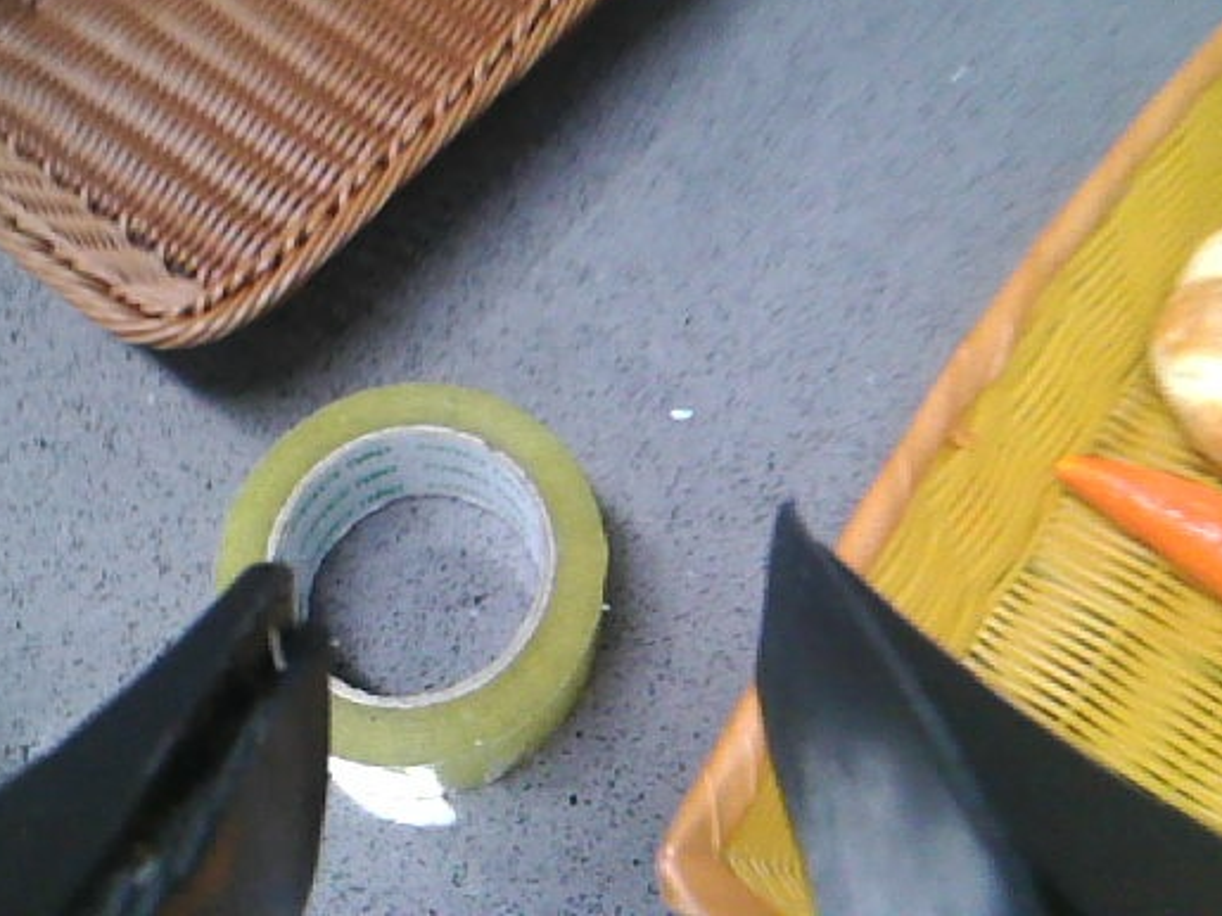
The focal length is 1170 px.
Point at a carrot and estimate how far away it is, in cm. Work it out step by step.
Position in the image: (1182, 520)
Edges: (1166, 556), (1215, 486)
Apparent size = sqrt((1215 - 1166)^2 + (556 - 486)^2) = 85 px
Real size ≈ 2.5 cm
Depth = focal length * real size / apparent size = 1170 * 2.5 / 85 = 34.4 cm
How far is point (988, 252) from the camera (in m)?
0.43
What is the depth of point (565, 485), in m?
0.34
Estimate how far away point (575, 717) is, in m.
0.35
